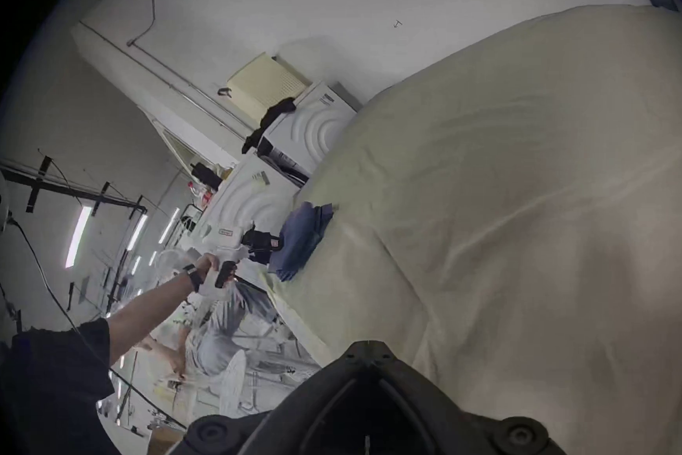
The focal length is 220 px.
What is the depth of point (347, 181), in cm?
54.6
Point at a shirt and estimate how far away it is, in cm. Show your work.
Position in the image: (305, 229)
Opposite edges: (276, 276), (317, 206)
Span in the image = √((317 - 276)² + (276 - 206)²) = 81 px
Real span ≈ 17.9 cm
Depth = focal length × real span / span in the image = 220 × 17.9 / 81 = 48.6 cm
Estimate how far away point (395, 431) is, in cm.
7.0
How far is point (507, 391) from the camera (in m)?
0.107
